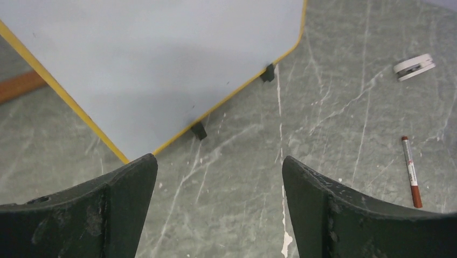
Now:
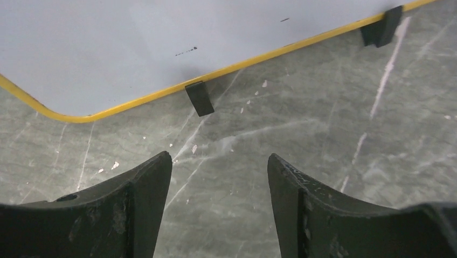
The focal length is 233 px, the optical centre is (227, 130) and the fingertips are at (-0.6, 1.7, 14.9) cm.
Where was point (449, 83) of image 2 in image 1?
[306, 88]
